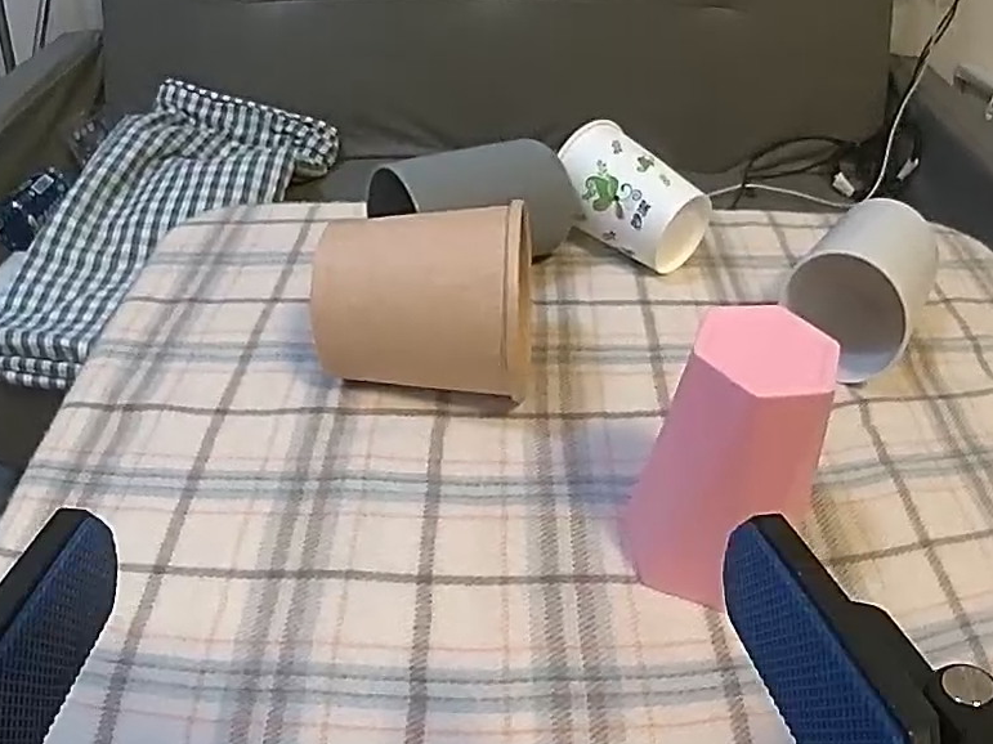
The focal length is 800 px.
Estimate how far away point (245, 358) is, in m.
0.388
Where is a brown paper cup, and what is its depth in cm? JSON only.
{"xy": [415, 297], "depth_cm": 32.2}
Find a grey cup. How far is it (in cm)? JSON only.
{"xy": [514, 170], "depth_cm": 42.6}
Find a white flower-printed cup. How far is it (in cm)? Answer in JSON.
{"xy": [636, 205], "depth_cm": 43.1}
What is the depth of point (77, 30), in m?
1.173
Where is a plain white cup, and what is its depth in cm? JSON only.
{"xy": [844, 292], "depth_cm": 36.7}
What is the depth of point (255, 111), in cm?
104.1
